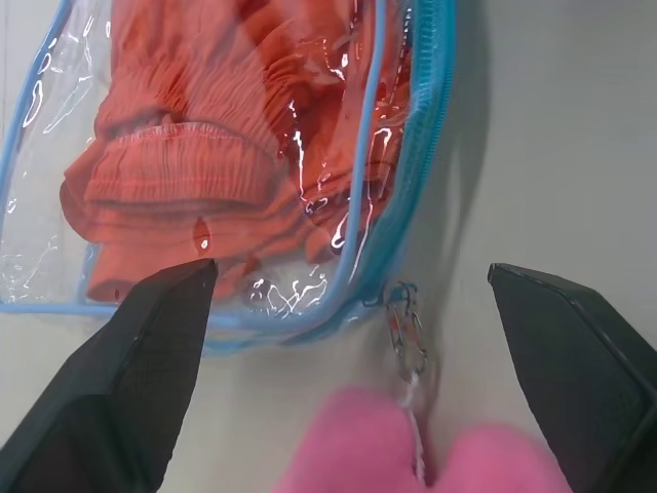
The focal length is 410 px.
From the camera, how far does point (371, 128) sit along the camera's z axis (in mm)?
131

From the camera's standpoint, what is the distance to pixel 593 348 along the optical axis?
6.5 cm

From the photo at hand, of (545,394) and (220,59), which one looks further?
(220,59)

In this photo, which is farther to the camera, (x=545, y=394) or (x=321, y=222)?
(x=321, y=222)

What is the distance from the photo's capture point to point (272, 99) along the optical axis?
0.140 metres

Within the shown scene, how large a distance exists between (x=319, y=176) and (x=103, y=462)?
0.100 metres

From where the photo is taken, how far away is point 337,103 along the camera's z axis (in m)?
0.139

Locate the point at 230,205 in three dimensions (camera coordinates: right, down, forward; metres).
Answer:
(-0.034, -0.015, 0.143)

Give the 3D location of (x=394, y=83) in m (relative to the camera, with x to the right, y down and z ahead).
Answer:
(0.022, -0.054, 0.134)

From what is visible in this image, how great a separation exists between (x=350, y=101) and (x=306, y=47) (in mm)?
29

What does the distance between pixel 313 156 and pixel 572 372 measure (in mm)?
98

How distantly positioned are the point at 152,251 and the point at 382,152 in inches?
3.66

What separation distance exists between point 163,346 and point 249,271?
0.075 meters

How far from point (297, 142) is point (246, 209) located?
1.14 inches

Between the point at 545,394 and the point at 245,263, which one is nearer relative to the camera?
the point at 545,394

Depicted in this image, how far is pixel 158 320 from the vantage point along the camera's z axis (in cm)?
6.8

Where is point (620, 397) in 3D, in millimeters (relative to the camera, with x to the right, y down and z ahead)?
(44, 23, 60)

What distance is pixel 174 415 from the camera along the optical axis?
72 mm

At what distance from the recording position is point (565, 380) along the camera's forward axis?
0.236 feet

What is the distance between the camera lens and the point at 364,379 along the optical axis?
15.1 cm

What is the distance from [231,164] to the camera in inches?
5.56
